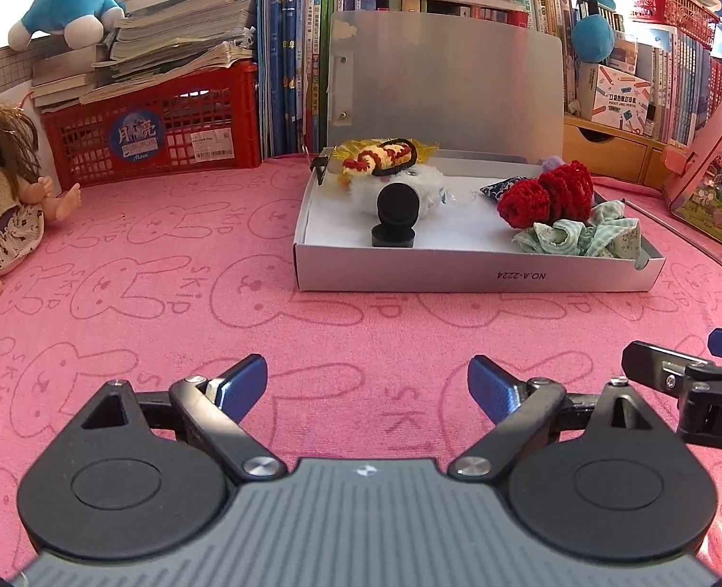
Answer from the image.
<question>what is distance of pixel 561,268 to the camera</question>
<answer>I'd estimate 21.5 centimeters.</answer>
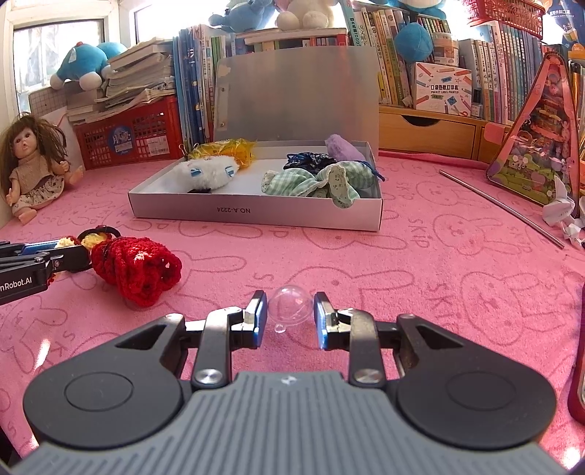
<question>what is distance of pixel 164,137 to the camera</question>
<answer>I'd estimate 53.0 centimeters.</answer>
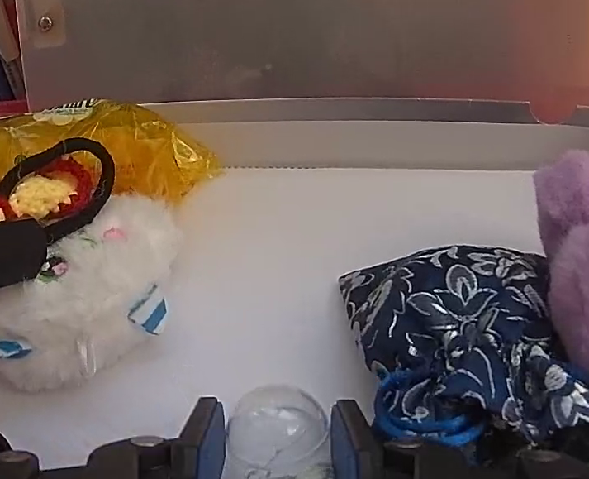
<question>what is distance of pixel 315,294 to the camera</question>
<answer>I'd estimate 20.9 centimeters.</answer>
